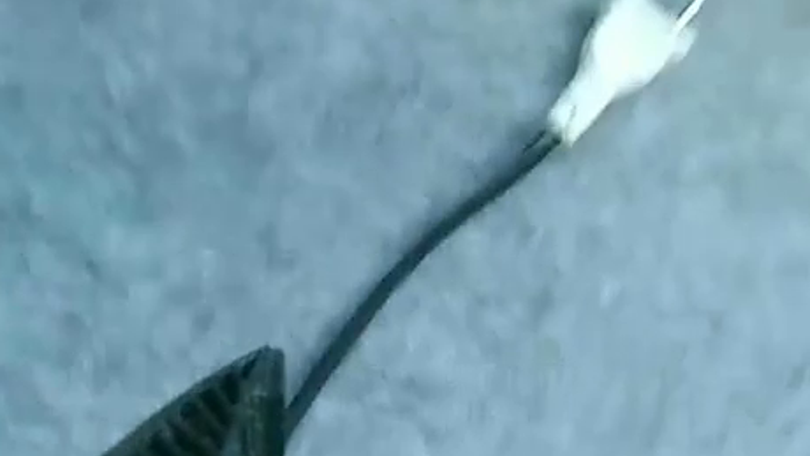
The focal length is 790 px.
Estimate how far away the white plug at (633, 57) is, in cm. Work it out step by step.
Physical size ≈ 1.9 cm
Endpoints: (597, 21), (653, 77)
Size in the image = √((653 - 597)² + (77 - 21)²) = 79 px
Depth = focal length · physical size / size in the image = 790 · 1.9 / 79 = 19.0 cm
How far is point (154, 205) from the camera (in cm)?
17.8
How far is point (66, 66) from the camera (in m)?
0.179
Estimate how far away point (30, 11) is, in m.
0.180
